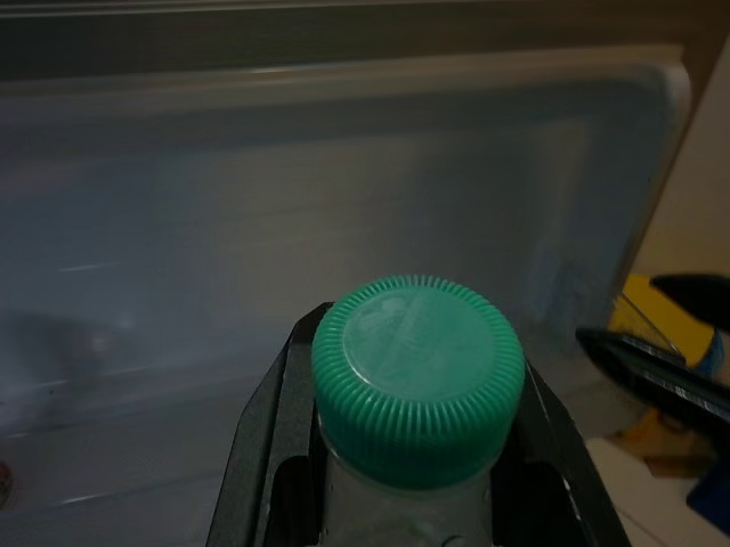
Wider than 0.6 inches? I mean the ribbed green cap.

Yes

